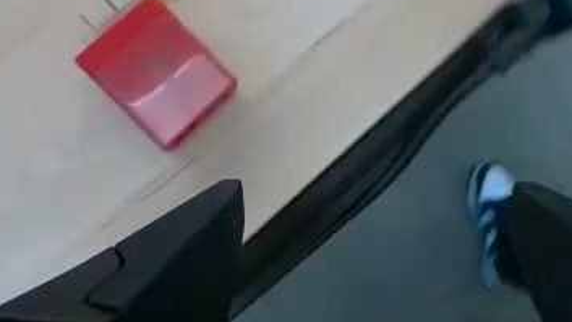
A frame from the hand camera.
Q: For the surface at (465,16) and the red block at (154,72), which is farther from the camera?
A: the surface at (465,16)
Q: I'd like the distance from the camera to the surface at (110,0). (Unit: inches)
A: 9.9 in from the camera.
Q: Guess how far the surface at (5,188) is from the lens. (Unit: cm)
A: That's 24.7 cm.
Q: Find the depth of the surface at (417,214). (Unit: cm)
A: Approximately 114.7 cm.
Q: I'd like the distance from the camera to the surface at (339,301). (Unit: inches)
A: Maybe 44.4 in.
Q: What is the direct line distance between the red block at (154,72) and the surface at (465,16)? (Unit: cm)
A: That's roughly 16.7 cm.
